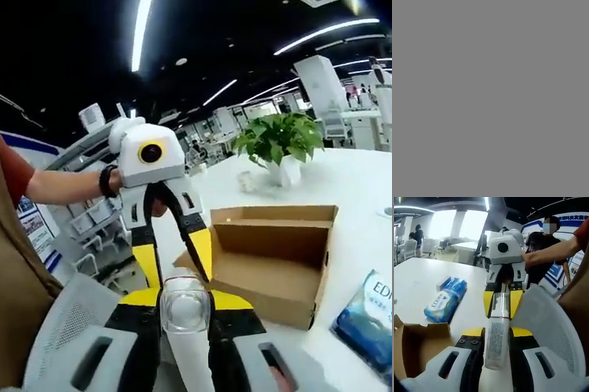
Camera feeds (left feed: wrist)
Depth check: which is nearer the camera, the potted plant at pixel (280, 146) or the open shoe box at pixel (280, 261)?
Should be the open shoe box.

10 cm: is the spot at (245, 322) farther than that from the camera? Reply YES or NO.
NO.

